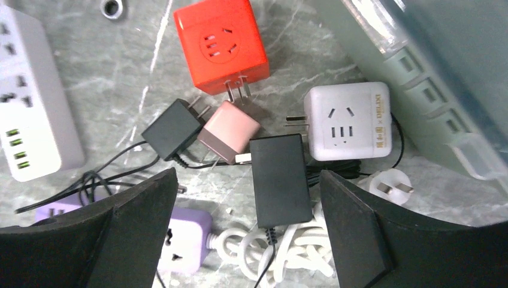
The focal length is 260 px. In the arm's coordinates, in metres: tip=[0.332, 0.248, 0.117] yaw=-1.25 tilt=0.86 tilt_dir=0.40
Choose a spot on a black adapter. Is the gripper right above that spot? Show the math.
Black adapter: pixel (280, 180)
Going straight down, the gripper lands at: (259, 165)
Error right in the image ≈ 0.017 m
Error up in the image ≈ -0.012 m
Image right, in the arm's axes = (cos(yaw), sin(yaw)) = (cos(-1.25), sin(-1.25)) = (0.315, -0.949)
Image up, in the arm's axes = (-sin(yaw), cos(yaw)) = (0.949, 0.315)
Move = error right × image right + error up × image up = 0.017 × (0.315, -0.949) + (-0.012) × (0.949, 0.315) = (-0.006, -0.020) m
Target = tip + move = (0.332, 0.248) + (-0.006, -0.020) = (0.326, 0.228) m
Length of the move = √((-0.006)² + (-0.020)²) = 0.021 m
Lined up (within 0.02 m)? 0.021 ≥ 0.02, so no
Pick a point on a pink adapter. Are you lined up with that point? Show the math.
Pink adapter: pixel (229, 133)
Going straight down, the gripper lands at: (259, 165)
Error right in the image ≈ -0.027 m
Error up in the image ≈ 0.026 m
Image right, in the arm's axes = (cos(yaw), sin(yaw)) = (cos(-1.25), sin(-1.25)) = (0.315, -0.949)
Image up, in the arm's axes = (-sin(yaw), cos(yaw)) = (0.949, 0.315)
Move = error right × image right + error up × image up = -0.027 × (0.315, -0.949) + 0.026 × (0.949, 0.315) = (0.016, 0.034) m
Target = tip + move = (0.332, 0.248) + (0.016, 0.034) = (0.348, 0.282) m
Length of the move = √(0.016² + 0.034²) = 0.038 m
Lined up (within 0.02 m)? 0.038 ≥ 0.02, so no
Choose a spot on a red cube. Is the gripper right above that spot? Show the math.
Red cube: pixel (218, 42)
Going straight down, the gripper lands at: (259, 165)
Error right in the image ≈ -0.028 m
Error up in the image ≈ 0.093 m
Image right, in the arm's axes = (cos(yaw), sin(yaw)) = (cos(-1.25), sin(-1.25)) = (0.315, -0.949)
Image up, in the arm's axes = (-sin(yaw), cos(yaw)) = (0.949, 0.315)
Move = error right × image right + error up × image up = -0.028 × (0.315, -0.949) + 0.093 × (0.949, 0.315) = (0.079, 0.056) m
Target = tip + move = (0.332, 0.248) + (0.079, 0.056) = (0.411, 0.304) m
Length of the move = √(0.079² + 0.056²) = 0.097 m
Lined up (within 0.02 m)? 0.097 ≥ 0.02, so no
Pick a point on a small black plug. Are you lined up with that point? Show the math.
Small black plug: pixel (172, 128)
Going straight down, the gripper lands at: (259, 165)
Error right in the image ≈ -0.079 m
Error up in the image ≈ 0.031 m
Image right, in the arm's axes = (cos(yaw), sin(yaw)) = (cos(-1.25), sin(-1.25)) = (0.315, -0.949)
Image up, in the arm's axes = (-sin(yaw), cos(yaw)) = (0.949, 0.315)
Move = error right × image right + error up × image up = -0.079 × (0.315, -0.949) + 0.031 × (0.949, 0.315) = (0.005, 0.085) m
Target = tip + move = (0.332, 0.248) + (0.005, 0.085) = (0.337, 0.333) m
Length of the move = √(0.005² + 0.085²) = 0.085 m
Lined up (within 0.02 m)? 0.085 ≥ 0.02, so no
